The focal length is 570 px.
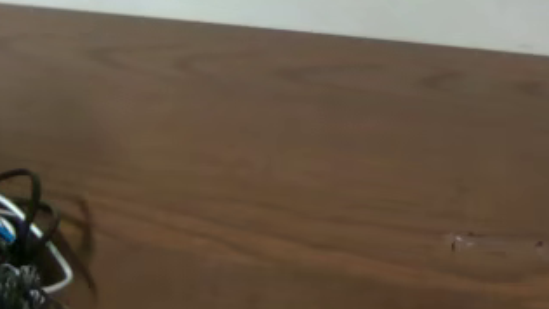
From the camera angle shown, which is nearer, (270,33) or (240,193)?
(240,193)

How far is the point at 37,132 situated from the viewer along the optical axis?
447 millimetres

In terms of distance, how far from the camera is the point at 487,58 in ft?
1.801

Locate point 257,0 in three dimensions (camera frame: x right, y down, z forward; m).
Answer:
(-0.017, -0.164, 0.593)

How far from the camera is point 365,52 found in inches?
21.98

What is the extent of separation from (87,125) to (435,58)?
0.330m

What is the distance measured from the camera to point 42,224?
359 millimetres

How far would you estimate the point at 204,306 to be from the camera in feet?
1.001

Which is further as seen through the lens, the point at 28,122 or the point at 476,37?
the point at 476,37

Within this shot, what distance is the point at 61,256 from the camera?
33.3 centimetres

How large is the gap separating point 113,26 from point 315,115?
28.1 centimetres

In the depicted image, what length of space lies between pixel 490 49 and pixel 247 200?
331 mm

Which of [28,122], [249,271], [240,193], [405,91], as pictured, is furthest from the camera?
[405,91]

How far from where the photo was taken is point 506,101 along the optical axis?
0.476 meters

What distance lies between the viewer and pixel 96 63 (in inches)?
21.42

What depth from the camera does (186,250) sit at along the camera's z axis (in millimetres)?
339

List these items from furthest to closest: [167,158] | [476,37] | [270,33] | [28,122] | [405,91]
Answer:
1. [270,33]
2. [476,37]
3. [405,91]
4. [28,122]
5. [167,158]

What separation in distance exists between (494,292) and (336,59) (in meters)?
0.300

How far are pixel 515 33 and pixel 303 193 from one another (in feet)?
1.021

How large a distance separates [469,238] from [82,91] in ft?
1.128

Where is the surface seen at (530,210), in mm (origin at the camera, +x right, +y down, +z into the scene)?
(168, 37, 361)

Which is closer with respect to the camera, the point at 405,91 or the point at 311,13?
the point at 405,91

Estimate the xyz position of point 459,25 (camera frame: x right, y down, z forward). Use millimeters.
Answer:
(187, -131, 553)
